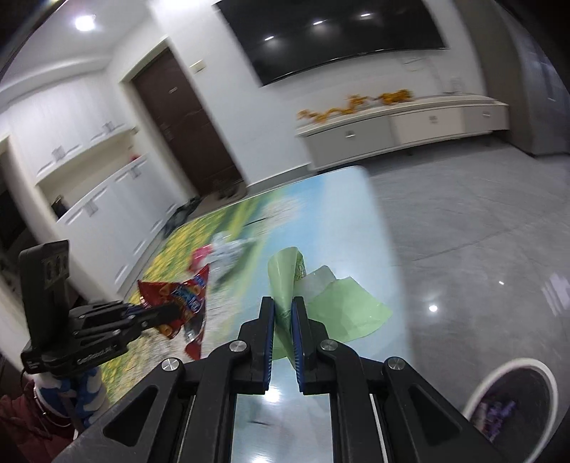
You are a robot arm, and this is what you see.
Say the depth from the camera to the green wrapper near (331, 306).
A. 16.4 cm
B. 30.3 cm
A.
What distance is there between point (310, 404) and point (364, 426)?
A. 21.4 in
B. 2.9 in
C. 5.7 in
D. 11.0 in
C.
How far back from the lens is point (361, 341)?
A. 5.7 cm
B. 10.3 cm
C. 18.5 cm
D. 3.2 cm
C.
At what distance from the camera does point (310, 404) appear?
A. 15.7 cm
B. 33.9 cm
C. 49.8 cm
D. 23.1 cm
A.
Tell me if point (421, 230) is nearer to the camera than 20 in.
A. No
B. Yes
A.
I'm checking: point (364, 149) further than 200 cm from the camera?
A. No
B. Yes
A.
